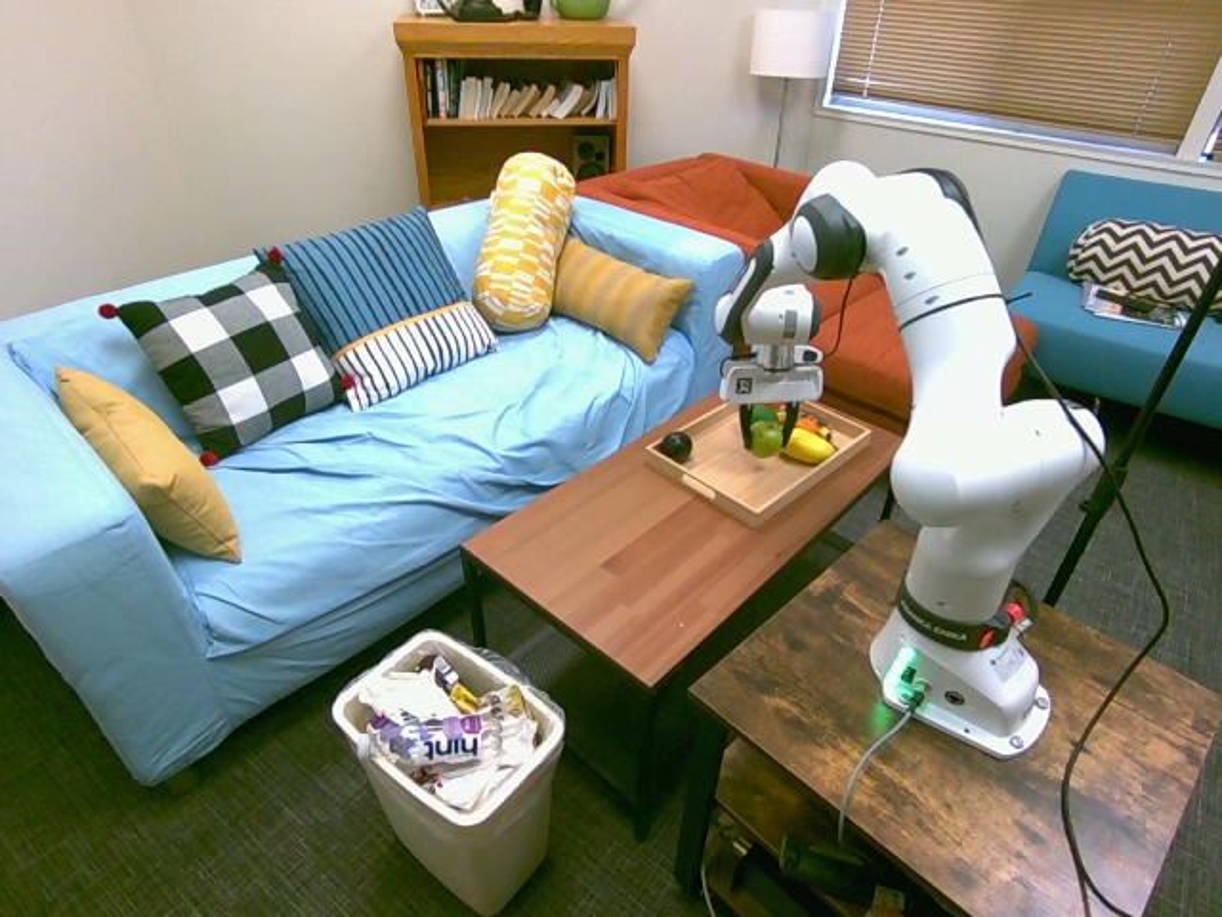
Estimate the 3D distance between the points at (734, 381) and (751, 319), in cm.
17.8
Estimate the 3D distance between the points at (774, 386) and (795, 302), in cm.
20.5
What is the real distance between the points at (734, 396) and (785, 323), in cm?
19.7
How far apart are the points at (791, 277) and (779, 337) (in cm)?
17.6
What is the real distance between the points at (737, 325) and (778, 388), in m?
0.221
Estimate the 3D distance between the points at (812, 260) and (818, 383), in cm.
40.9
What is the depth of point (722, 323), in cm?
129.7
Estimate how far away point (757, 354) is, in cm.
141.3
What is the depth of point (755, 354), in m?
1.418
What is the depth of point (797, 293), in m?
1.289
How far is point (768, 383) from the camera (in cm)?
143.3
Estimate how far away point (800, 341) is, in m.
1.305
